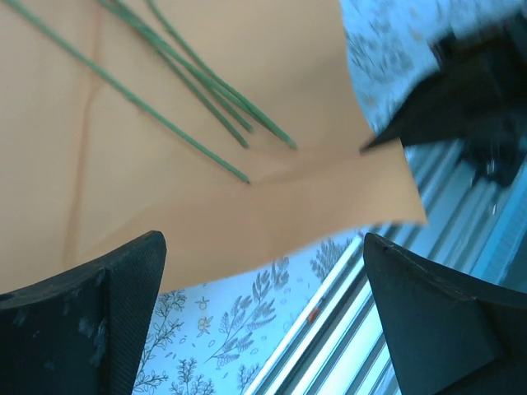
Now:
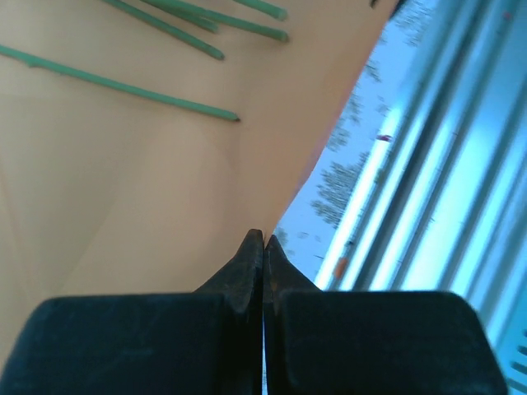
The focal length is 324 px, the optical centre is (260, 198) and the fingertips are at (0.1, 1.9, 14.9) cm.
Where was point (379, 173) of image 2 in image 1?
[350, 258]
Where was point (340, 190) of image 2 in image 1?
[329, 258]
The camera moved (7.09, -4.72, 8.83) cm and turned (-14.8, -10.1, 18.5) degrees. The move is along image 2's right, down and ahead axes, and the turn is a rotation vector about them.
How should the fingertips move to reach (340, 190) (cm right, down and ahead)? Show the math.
In image 1: (329, 258)
Lens distortion: small
Corrected for the turn = (329, 258) rotated by (14.8, 10.1, -18.5) degrees = (393, 140)
Parallax in x = 393 − 340 = 53 px
Pixels from centre = 393 − 260 = 133 px
Depth = (focal length × move right − pixels from centre × move ahead) ÷ parallax = (324 × 7.09 − 133 × 8.83) ÷ 53 = (2297.16 − 1174.39) ÷ 53 = 1122.77 ÷ 53 = 21.2 cm
Right of the camera = (x − centre x) × depth ÷ focal length = (340 − 260) × 21.2 ÷ 324 = 5.2 cm
Down from the camera = (y − centre y) × depth ÷ focal length = (190 − 198) × 21.2 ÷ 324 = -0.5 cm
From the fingertips = (right, down, depth) − fingertips = (5.2, -0.5, 21.2) − (0.1, 1.9, 14.9) = (5.1, -2.4, 6.3) cm
If I closed now, would that point be between the fingertips? no
